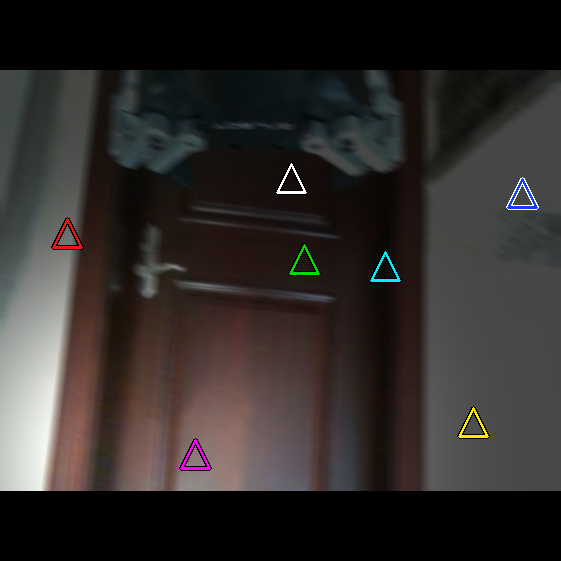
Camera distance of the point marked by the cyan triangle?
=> 0.704 m.
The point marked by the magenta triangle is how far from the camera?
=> 0.703 m.
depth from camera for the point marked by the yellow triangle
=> 0.664 m.
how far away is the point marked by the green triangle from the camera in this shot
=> 0.750 m.
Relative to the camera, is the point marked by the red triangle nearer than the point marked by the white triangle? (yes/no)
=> Yes.
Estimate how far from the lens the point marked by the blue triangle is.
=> 0.633 m.
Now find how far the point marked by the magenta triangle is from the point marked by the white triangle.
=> 0.580 m.
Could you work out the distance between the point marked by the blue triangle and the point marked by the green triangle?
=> 0.496 m.
